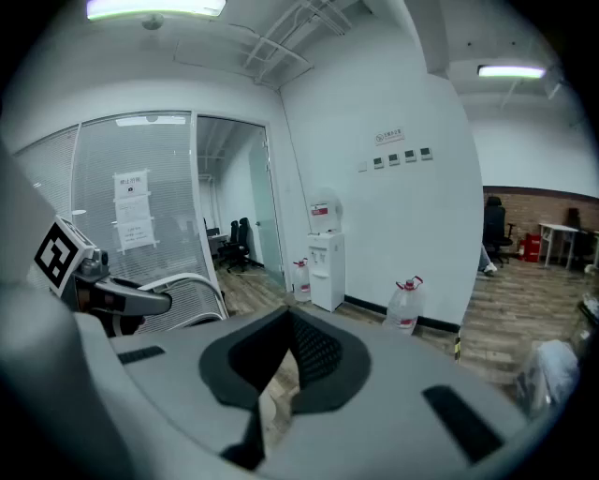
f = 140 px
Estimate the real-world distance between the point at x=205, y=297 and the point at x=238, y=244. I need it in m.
Straight line: 2.07 metres.
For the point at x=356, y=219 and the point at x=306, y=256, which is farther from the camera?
The point at x=306, y=256, it's more distant.
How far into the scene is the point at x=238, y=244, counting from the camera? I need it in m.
Looks like 3.15 metres.
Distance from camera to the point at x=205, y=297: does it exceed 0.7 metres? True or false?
true
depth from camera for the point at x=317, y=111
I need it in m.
It's 1.23 metres away.
